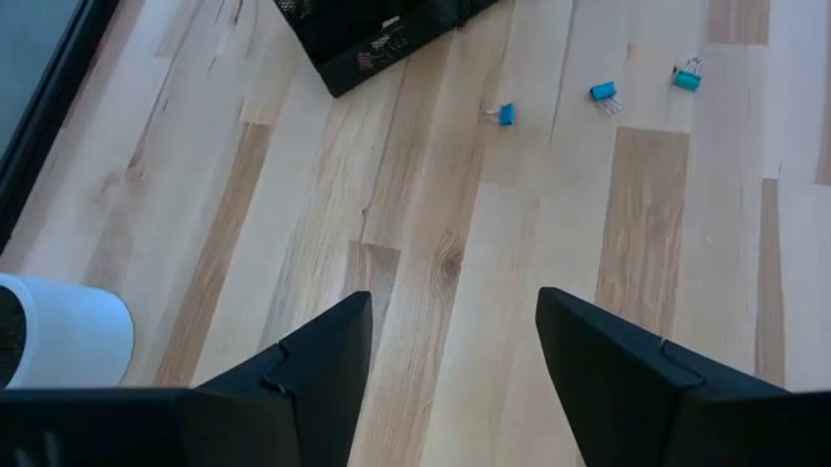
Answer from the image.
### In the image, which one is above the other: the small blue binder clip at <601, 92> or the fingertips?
the small blue binder clip at <601, 92>

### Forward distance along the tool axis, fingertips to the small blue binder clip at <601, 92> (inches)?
8.7 in

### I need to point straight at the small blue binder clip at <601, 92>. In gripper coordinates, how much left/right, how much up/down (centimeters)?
right: 12.0 cm, then up: 5.0 cm

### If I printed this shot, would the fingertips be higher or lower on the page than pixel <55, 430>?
higher

